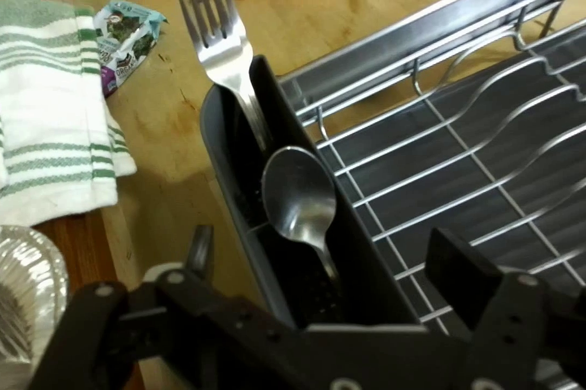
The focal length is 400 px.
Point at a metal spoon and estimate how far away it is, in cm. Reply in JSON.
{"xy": [299, 189], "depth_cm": 19.4}
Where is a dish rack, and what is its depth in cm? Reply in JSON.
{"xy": [441, 216], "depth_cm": 28.6}
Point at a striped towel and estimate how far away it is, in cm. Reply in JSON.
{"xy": [44, 108], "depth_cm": 27.3}
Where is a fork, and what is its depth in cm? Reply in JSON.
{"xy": [230, 60], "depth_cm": 23.3}
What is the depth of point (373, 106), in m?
0.397
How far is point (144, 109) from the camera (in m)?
0.478
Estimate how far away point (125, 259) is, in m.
0.396
